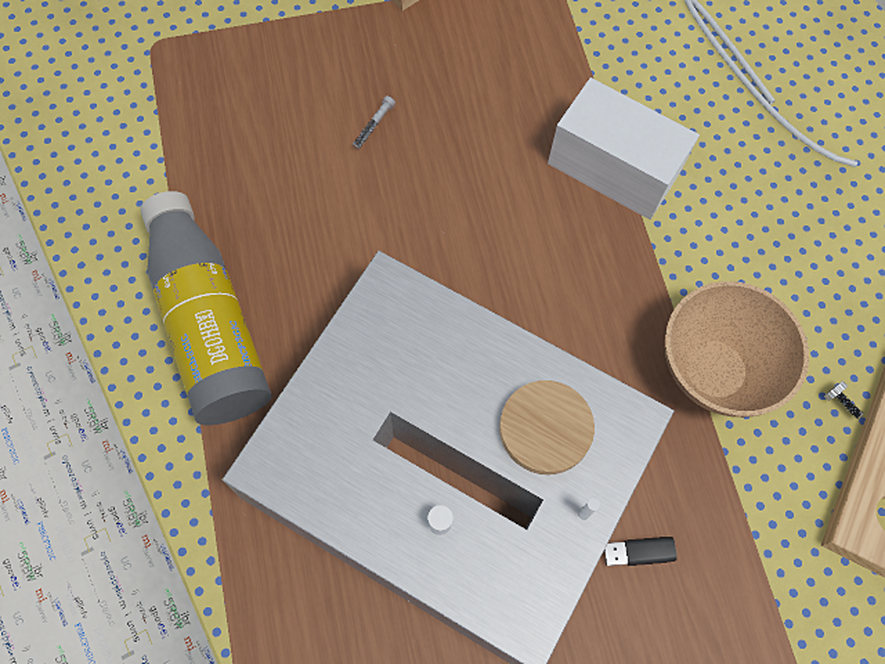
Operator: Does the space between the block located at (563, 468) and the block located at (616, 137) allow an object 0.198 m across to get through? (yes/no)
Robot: No
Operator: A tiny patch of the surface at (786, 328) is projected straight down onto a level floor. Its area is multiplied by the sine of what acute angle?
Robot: 16°
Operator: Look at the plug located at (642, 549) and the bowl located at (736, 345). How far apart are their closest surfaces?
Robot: 0.075 m
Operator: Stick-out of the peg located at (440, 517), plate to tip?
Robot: 0.016 m
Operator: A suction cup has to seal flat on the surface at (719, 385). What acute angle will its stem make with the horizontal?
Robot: 90°
